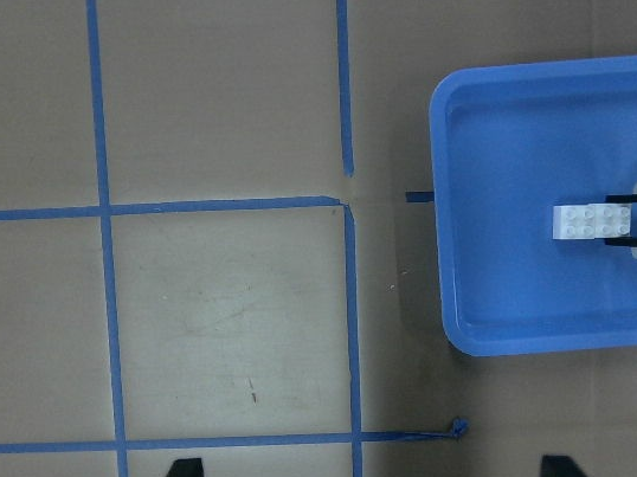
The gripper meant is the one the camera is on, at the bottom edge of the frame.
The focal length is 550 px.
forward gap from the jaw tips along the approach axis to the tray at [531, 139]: 390mm
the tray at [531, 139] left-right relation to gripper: Right
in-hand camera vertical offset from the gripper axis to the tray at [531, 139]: 137mm up
